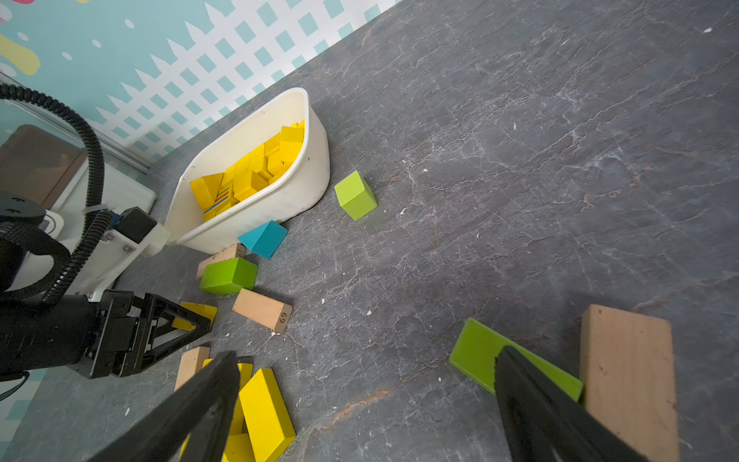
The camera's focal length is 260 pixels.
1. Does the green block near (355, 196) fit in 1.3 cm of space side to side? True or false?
False.
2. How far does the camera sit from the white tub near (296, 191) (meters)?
0.286 m or so.
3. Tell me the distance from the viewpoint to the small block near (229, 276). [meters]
It's 0.295 m away.
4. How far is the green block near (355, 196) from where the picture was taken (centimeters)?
Depth: 25.5 cm.
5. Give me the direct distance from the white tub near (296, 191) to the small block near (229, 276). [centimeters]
That's roughly 11.9 cm.
